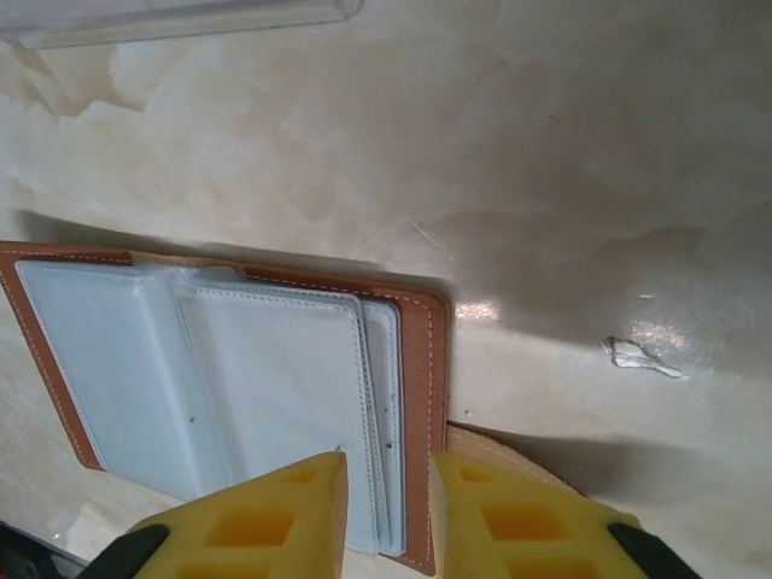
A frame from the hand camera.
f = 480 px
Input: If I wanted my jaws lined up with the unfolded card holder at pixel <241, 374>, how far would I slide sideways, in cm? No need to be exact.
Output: left: 4
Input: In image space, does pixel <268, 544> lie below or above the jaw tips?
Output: below
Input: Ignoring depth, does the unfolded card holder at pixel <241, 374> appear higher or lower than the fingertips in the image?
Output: higher
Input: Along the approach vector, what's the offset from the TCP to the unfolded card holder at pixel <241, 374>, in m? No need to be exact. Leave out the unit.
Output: 0.05
